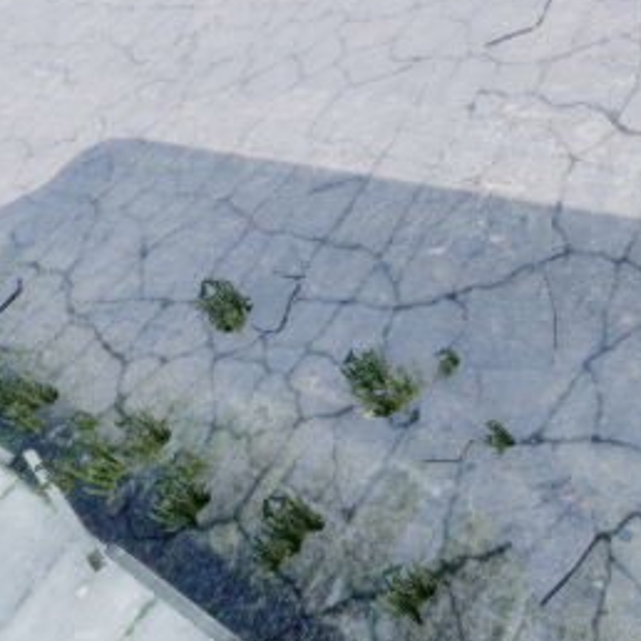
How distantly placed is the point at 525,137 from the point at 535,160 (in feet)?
1.05

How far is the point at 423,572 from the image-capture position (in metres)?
4.13

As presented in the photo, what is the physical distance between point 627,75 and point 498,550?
12.9ft

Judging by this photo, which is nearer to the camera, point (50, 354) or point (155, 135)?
point (50, 354)

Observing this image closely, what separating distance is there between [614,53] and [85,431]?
16.9 feet

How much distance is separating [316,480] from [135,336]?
2658 millimetres

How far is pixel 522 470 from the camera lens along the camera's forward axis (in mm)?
4362

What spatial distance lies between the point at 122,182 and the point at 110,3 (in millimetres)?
5903

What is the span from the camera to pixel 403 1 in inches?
339

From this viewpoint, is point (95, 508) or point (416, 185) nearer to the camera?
point (95, 508)

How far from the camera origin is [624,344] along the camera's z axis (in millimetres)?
4491

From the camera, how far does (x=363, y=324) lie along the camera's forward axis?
19.0 ft

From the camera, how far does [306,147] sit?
7.69 m

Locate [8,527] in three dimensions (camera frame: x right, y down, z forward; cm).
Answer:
(-216, 147, 644)

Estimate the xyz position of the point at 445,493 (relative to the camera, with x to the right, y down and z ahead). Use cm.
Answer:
(75, 98, 457)

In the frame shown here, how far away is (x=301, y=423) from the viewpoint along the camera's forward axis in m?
5.51

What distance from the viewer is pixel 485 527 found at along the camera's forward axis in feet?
14.1

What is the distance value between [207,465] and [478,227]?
252cm

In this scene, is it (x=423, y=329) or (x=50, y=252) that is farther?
(x=50, y=252)

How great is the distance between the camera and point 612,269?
487cm

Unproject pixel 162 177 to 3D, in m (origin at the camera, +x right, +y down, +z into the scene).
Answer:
(-1.57, -1.54, 8.75)

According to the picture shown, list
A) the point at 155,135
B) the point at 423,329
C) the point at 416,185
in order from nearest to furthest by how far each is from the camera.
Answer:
1. the point at 423,329
2. the point at 416,185
3. the point at 155,135

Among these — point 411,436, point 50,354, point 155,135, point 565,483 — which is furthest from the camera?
point 155,135
